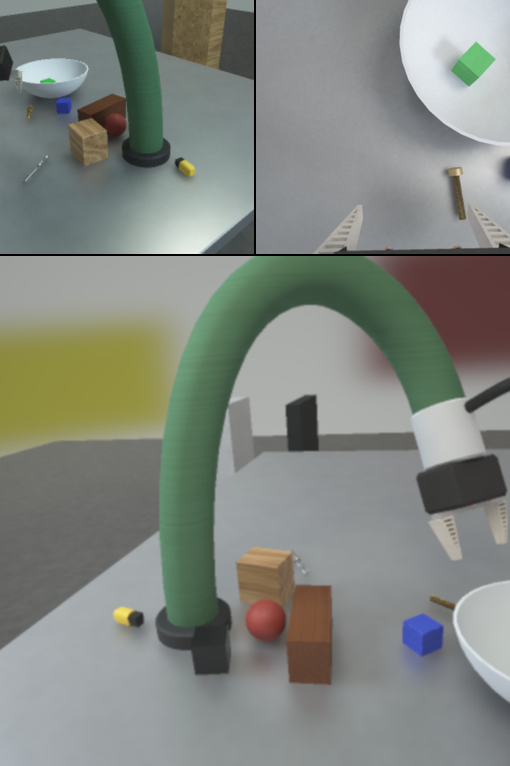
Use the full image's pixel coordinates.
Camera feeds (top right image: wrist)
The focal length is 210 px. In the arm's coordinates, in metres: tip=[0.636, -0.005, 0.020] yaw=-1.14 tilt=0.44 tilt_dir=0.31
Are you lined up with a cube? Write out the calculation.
Cube: pixel (473, 64)
Going straight down, the gripper lands at: (408, 196)
Offset right in the image: about 0.065 m
Offset up in the image: about 0.135 m
Image right, in the arm's axes = (cos(yaw), sin(yaw)) = (cos(-1.14), sin(-1.14)) = (0.418, -0.909)
Image up, in the arm's axes = (-sin(yaw), cos(yaw)) = (0.909, 0.418)
Move = offset right * image right + offset up * image up = 0.065 * (0.418, -0.909) + 0.135 * (0.909, 0.418) = (0.150, -0.003) m
New position = tip + move = (0.636, -0.005) + (0.150, -0.003) = (0.786, -0.008) m
Distance to move = sqrt(0.150^2 + (-0.003)^2) = 0.150 m
Lined up (within 0.02 m)? 0.150 >= 0.02, so no
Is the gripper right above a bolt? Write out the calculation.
Bolt: pixel (458, 190)
Going straight down, the gripper lands at: (408, 196)
Offset right in the image: about 0.051 m
Offset up in the image: about 0.006 m
Image right, in the arm's axes = (cos(yaw), sin(yaw)) = (cos(-1.14), sin(-1.14)) = (0.418, -0.909)
Image up, in the arm's axes = (-sin(yaw), cos(yaw)) = (0.909, 0.418)
Move = offset right * image right + offset up * image up = 0.051 * (0.418, -0.909) + 0.006 * (0.909, 0.418) = (0.027, -0.044) m
New position = tip + move = (0.636, -0.005) + (0.027, -0.044) = (0.663, -0.049) m
Distance to move = sqrt(0.027^2 + (-0.044)^2) = 0.052 m
Lined up (within 0.02 m)? 0.052 >= 0.02, so no
